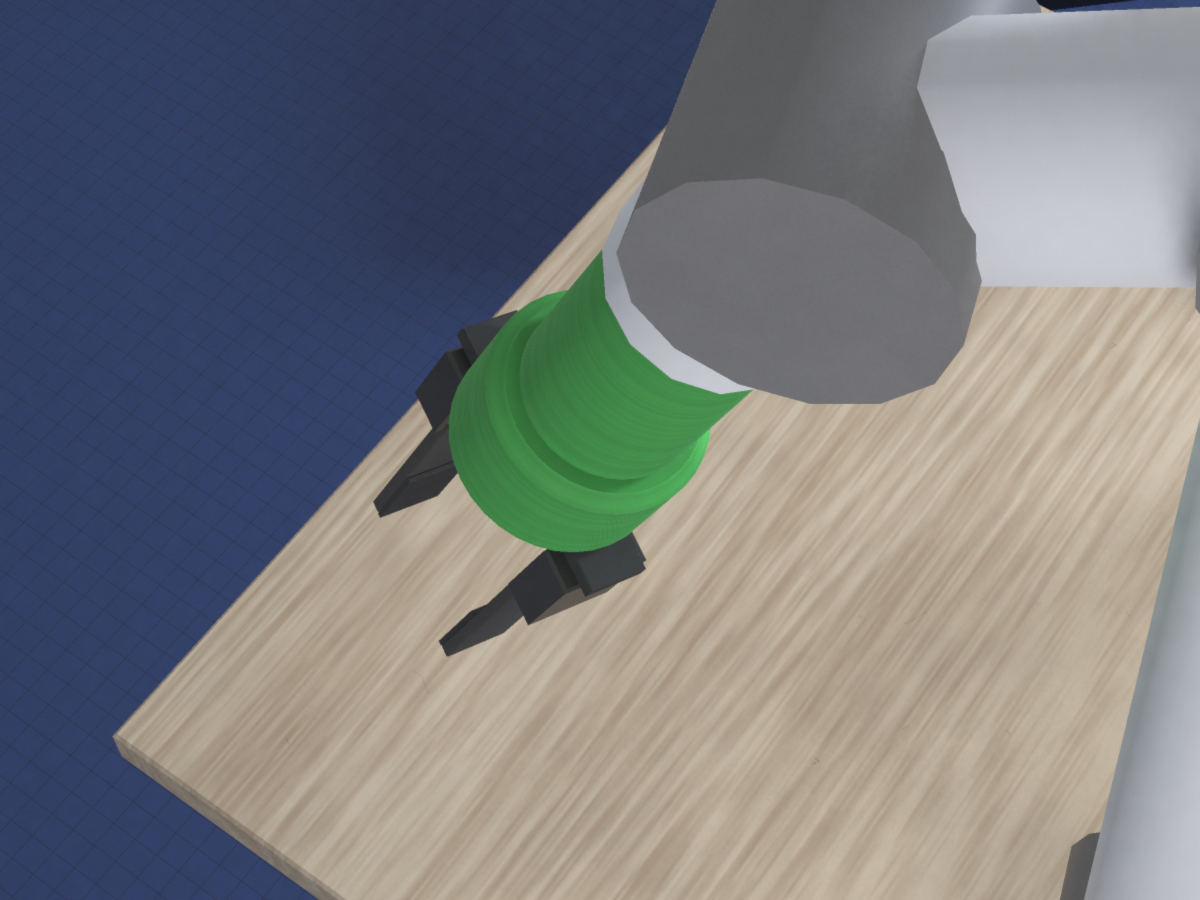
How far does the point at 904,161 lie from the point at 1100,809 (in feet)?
2.307

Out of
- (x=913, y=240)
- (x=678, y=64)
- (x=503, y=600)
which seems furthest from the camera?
(x=678, y=64)

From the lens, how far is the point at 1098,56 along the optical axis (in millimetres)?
433

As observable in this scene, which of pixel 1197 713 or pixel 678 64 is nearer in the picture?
pixel 1197 713

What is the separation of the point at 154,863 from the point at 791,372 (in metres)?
1.623

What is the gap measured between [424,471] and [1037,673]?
50.0 centimetres

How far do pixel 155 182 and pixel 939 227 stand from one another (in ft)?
6.785

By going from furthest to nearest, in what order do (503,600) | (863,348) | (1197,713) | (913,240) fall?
1. (503,600)
2. (1197,713)
3. (863,348)
4. (913,240)

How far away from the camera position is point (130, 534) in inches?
85.30

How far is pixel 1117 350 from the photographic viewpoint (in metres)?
1.213

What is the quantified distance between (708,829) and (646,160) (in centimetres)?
42.8

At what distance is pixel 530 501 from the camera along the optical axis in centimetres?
59.6

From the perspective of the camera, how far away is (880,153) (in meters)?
0.431

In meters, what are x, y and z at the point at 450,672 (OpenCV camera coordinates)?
(-0.078, 0.116, 1.107)

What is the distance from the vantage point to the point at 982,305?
122.9 cm

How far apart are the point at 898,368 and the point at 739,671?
656 millimetres

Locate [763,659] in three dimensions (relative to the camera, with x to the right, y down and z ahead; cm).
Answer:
(8.5, 10.9, 111.1)

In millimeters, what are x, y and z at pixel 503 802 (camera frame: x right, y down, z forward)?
(-49, 177, 1069)

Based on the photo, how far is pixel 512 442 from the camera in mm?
587

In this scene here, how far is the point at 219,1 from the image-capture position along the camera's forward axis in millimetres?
2549

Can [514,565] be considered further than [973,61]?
Yes

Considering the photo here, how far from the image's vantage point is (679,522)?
3.785 feet
